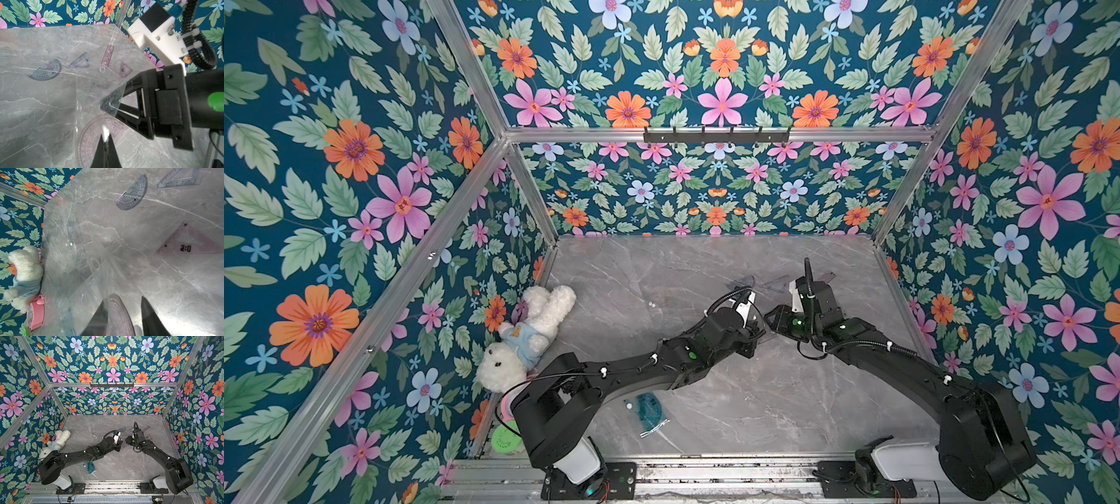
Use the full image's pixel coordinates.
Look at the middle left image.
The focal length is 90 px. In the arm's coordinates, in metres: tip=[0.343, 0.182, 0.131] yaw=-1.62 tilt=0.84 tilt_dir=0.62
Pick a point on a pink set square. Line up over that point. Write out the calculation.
Pink set square: pixel (193, 245)
Where the gripper would land: (156, 285)
Gap right in the picture ≈ 0.067 m
Gap up in the picture ≈ 0.070 m
Picture right, in the arm's axes = (cos(yaw), sin(yaw)) = (cos(-1.62), sin(-1.62)) = (-0.049, -0.999)
Picture up, in the arm's axes = (-sin(yaw), cos(yaw)) = (0.999, -0.049)
Move = gap right × picture right + gap up × picture up = 0.067 × (-0.049, -0.999) + 0.070 × (0.999, -0.049) = (0.067, -0.070) m
New position = tip + move = (0.343, 0.182) + (0.067, -0.070) = (0.410, 0.112) m
Length of the move = √(0.067² + (-0.070)²) = 0.097 m
Lined up before moving (within 0.02 m)? 0.097 ≥ 0.02, so no
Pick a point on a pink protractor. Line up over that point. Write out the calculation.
Pink protractor: pixel (118, 313)
Where the gripper would land: (156, 285)
Gap right in the picture ≈ -0.094 m
Gap up in the picture ≈ -0.073 m
Picture right, in the arm's axes = (cos(yaw), sin(yaw)) = (cos(-1.62), sin(-1.62)) = (-0.049, -0.999)
Picture up, in the arm's axes = (-sin(yaw), cos(yaw)) = (0.999, -0.049)
Move = gap right × picture right + gap up × picture up = -0.094 × (-0.049, -0.999) + (-0.073) × (0.999, -0.049) = (-0.068, 0.097) m
New position = tip + move = (0.343, 0.182) + (-0.068, 0.097) = (0.275, 0.279) m
Length of the move = √((-0.068)² + 0.097²) = 0.118 m
Lined up before moving (within 0.02 m)? 0.118 ≥ 0.02, so no
